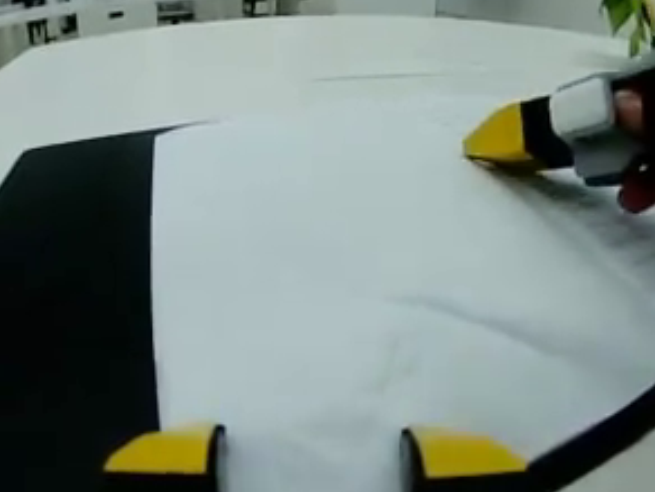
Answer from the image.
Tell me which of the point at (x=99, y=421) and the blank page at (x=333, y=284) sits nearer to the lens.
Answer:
point at (x=99, y=421)
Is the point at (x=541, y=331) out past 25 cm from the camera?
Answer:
no
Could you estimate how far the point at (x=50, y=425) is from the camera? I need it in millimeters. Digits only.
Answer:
121
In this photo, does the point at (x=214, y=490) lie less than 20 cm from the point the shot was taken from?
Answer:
yes
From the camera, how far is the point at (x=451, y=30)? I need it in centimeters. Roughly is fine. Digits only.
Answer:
88
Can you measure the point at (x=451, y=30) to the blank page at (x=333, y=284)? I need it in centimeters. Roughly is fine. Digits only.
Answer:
88
